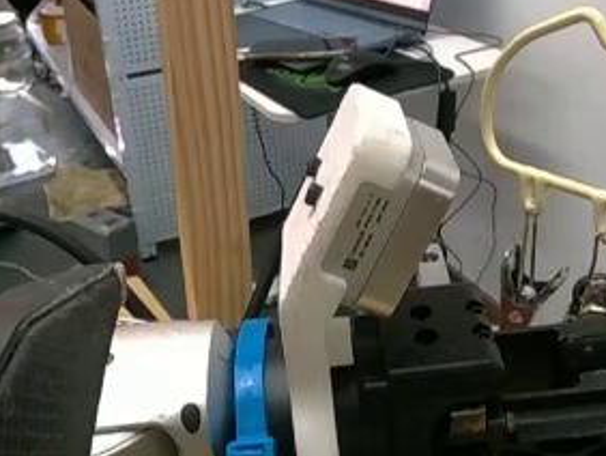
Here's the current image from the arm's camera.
Give the depth of point <233, 454> relative to the camera. (Unit: inches)
Answer: The depth is 7.9 in.
Say the depth of point <78, 340>. (Unit: inches)
Answer: Somewhere near 3.7 in.
What is the distance between the camera and point <226, 78>? (Unit: inches)
Answer: It's 27.4 in away.
Check which of point <280, 414> and point <177, 138> is farther from the camera.
Answer: Farther: point <177, 138>
Of point <188, 136> and point <35, 291>, which sits deeper in the scene?
Answer: Point <188, 136> sits farther back.
